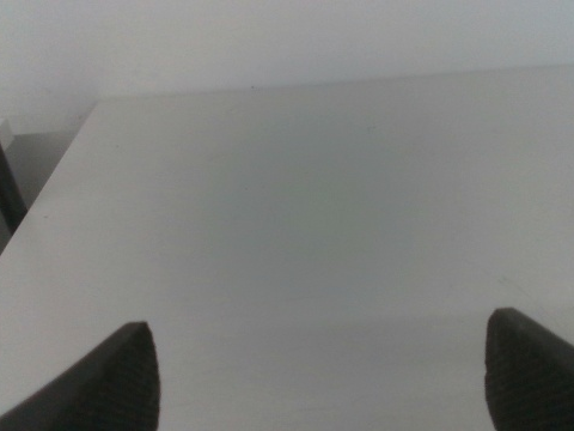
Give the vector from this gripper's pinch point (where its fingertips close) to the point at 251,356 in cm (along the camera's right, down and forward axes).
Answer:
(-2.8, 4.6, 17.8)

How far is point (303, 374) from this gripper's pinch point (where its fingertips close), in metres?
0.174

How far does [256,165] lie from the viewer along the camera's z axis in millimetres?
467

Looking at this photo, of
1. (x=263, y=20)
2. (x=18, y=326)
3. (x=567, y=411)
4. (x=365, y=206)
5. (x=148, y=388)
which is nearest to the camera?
(x=567, y=411)

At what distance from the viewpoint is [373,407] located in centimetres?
26.4

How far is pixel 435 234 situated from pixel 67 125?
1.490 feet

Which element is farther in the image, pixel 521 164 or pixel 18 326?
pixel 521 164

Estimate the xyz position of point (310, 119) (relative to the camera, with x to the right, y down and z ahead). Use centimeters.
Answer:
(2.3, -9.6, 54.0)

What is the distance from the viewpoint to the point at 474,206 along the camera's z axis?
1.288 feet

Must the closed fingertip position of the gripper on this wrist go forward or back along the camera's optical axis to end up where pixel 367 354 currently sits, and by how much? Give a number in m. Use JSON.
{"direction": "forward", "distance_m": 0.172}

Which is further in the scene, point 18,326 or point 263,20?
point 263,20

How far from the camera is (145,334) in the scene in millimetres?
115

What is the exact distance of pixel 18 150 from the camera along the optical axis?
2.122 ft

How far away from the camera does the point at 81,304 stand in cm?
34.2

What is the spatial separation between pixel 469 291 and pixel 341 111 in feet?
0.916

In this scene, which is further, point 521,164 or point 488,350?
point 521,164

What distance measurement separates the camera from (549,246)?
35.0 centimetres

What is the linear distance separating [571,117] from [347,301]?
1.039ft

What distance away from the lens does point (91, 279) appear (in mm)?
361

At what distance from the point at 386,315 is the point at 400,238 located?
0.243 ft

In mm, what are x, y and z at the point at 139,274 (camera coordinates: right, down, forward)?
(-97, 39, 360)

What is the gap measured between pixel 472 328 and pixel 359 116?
0.288 m

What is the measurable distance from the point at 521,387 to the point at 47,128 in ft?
2.082

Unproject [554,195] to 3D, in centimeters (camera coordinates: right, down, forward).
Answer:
(19.8, -1.5, 39.6)

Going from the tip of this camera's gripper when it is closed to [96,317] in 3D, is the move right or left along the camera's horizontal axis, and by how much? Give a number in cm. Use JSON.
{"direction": "left", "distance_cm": 12.3}

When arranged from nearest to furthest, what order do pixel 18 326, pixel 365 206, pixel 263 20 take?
pixel 18 326, pixel 365 206, pixel 263 20

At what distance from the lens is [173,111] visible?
1.922 ft
